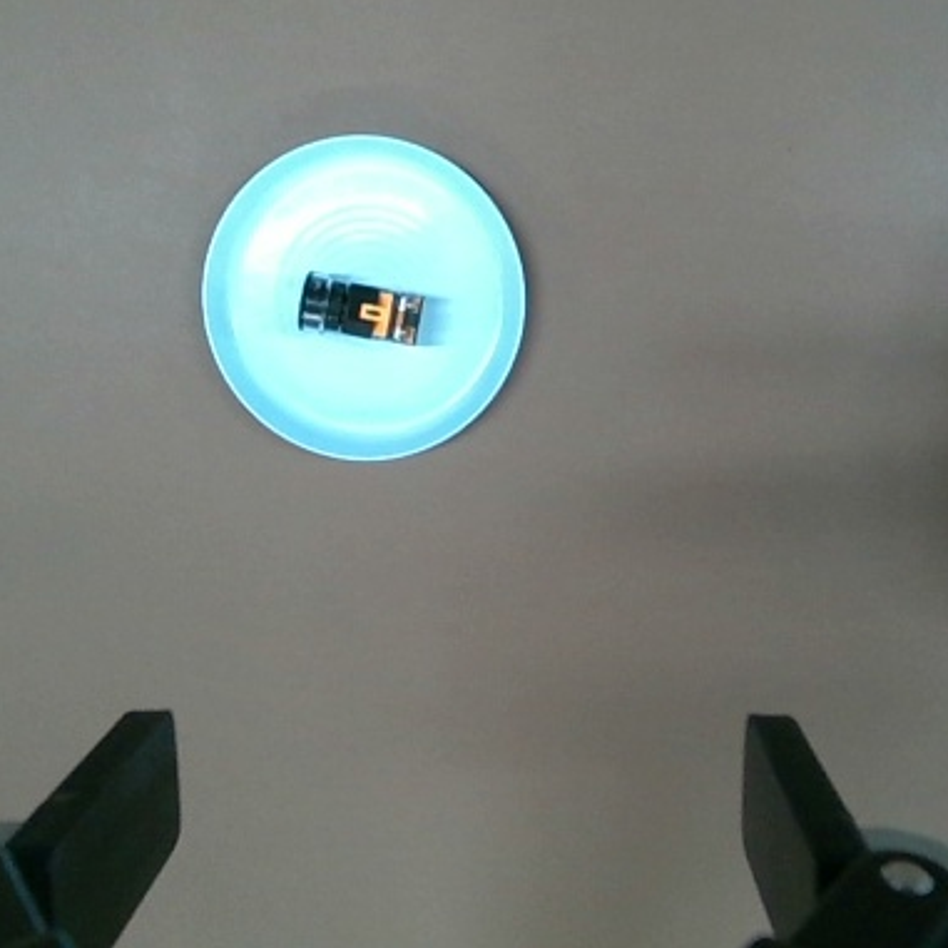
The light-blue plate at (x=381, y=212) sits 55.6 centimetres from the camera.
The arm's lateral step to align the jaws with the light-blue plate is 7.0 centimetres to the left.
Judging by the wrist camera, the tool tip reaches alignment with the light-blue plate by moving up.
